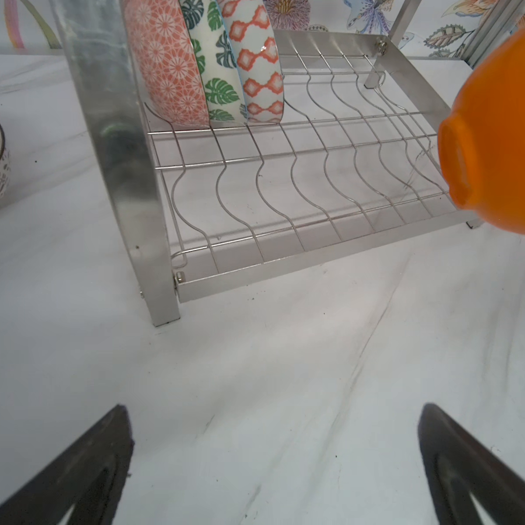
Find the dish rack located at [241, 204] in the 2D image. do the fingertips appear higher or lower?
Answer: Lower.
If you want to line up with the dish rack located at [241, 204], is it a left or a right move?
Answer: Left.
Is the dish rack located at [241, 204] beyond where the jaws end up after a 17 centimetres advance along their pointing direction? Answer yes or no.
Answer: Yes.
